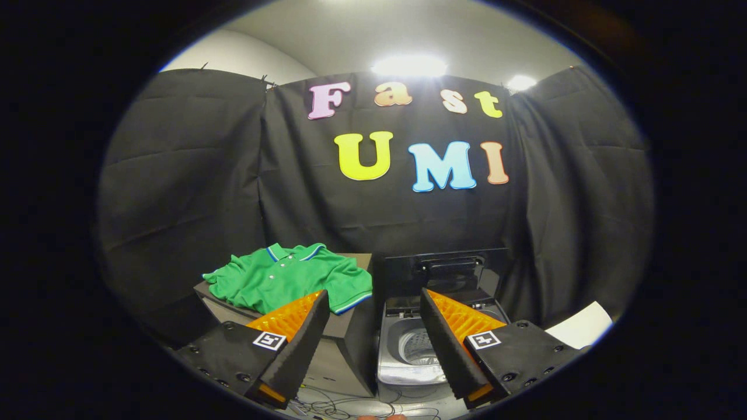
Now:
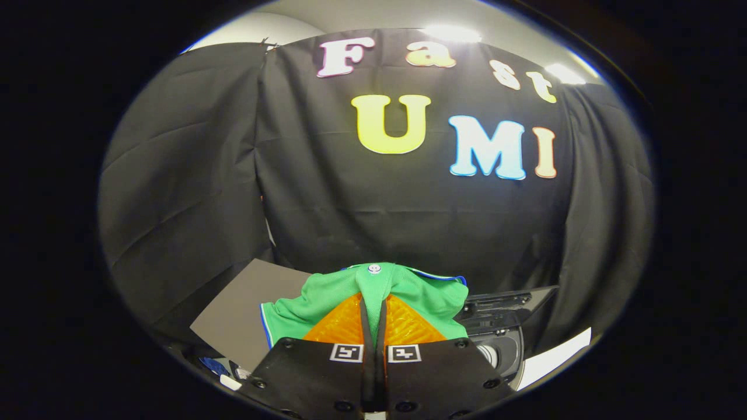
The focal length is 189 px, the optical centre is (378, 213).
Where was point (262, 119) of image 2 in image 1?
[265, 153]
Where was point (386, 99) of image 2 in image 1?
[360, 136]
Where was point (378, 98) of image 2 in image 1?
[354, 136]
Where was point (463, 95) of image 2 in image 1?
[418, 127]
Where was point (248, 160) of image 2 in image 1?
[253, 186]
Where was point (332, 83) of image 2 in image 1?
[319, 124]
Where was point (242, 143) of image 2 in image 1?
[248, 171]
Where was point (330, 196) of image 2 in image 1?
[319, 216]
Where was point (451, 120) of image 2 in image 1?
[410, 148]
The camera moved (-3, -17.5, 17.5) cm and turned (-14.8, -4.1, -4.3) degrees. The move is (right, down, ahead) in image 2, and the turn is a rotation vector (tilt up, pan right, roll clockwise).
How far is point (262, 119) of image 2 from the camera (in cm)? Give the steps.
Match in image 1: (265, 153)
Lens distortion: too large to triangulate
Estimated depth ≈ 62.1 cm
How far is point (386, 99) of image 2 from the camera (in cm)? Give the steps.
Match in image 1: (360, 136)
Lens distortion: too large to triangulate
Estimated depth ≈ 63.7 cm
